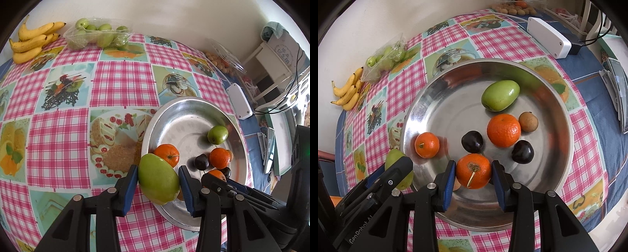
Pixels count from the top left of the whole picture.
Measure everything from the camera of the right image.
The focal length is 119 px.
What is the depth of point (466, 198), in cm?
14.9
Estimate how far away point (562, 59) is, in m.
0.15
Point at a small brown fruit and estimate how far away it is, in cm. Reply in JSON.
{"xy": [528, 121], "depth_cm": 13.1}
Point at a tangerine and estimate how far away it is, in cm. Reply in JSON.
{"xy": [473, 171], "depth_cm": 10.3}
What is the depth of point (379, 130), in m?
0.22
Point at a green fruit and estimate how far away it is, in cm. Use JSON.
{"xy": [500, 95], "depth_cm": 13.6}
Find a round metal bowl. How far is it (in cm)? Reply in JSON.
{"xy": [564, 108], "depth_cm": 11.1}
